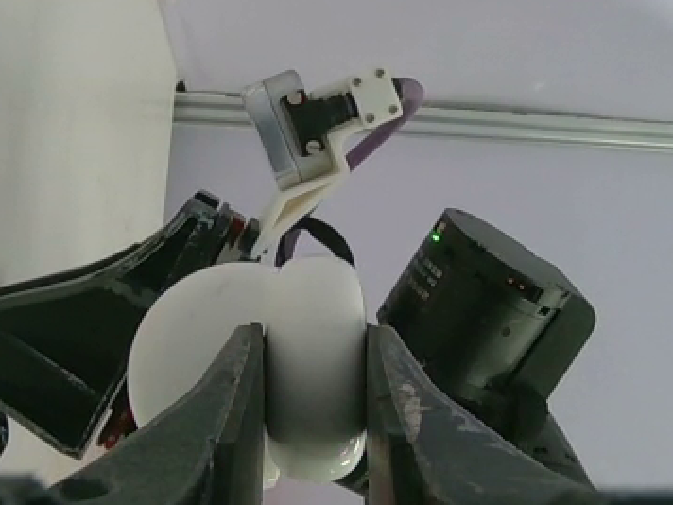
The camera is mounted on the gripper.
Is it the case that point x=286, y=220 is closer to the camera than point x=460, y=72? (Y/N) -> Y.
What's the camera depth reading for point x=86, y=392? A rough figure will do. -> About 27 centimeters.
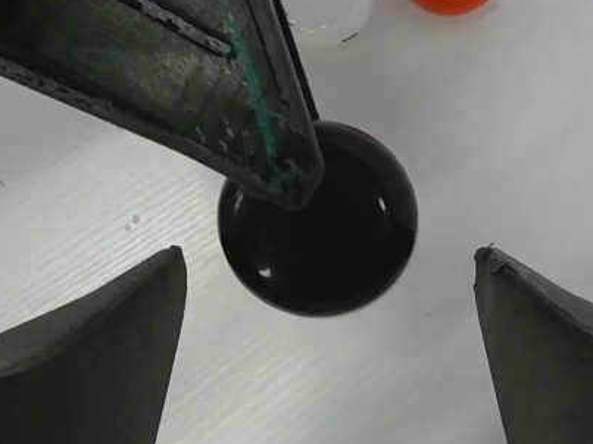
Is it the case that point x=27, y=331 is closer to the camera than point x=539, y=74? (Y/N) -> Y.
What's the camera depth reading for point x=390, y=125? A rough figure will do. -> About 26 centimeters.
